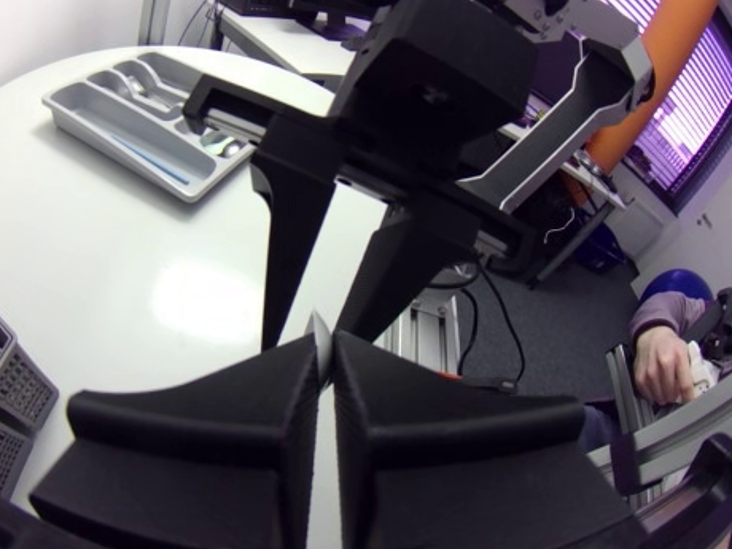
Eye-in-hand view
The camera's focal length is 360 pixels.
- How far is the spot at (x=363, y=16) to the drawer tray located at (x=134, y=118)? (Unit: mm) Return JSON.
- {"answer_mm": 1067}
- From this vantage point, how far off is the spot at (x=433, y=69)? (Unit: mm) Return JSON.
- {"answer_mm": 83}
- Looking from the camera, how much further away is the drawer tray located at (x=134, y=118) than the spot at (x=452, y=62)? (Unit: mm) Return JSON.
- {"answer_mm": 353}
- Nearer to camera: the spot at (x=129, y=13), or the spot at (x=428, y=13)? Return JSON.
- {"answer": "spot at (x=428, y=13)"}
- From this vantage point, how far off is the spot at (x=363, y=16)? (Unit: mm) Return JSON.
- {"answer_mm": 1114}
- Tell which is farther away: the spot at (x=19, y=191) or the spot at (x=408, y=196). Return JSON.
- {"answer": "spot at (x=19, y=191)"}
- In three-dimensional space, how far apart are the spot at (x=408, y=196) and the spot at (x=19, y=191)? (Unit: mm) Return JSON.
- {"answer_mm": 520}
